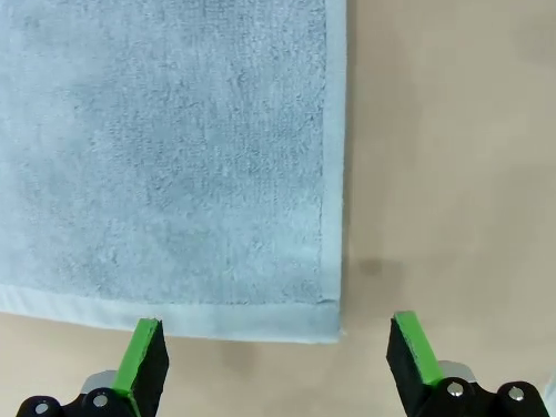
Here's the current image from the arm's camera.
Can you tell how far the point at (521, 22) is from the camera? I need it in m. I'd say 0.124 m.
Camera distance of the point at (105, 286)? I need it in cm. Roughly 16.7 cm from the viewpoint.
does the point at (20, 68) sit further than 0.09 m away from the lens yes
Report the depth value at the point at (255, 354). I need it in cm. Estimated at 17.5 cm.
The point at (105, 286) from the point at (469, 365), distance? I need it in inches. About 7.0 in, straight-line.
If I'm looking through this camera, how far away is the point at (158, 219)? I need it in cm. About 15.5 cm from the camera.
